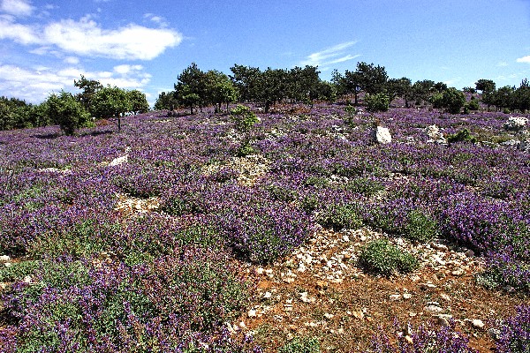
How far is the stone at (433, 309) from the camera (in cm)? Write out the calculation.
Edge pixels: (424, 308), (443, 310)
Physical size: about 30.3 cm
Apparent size = sqrt((443 - 424)^2 + (310 - 308)^2) = 19 px
Focal length: about 320 px
Depth = focal length * physical size / apparent size = 320 * 30.3 / 19 = 510.3 cm
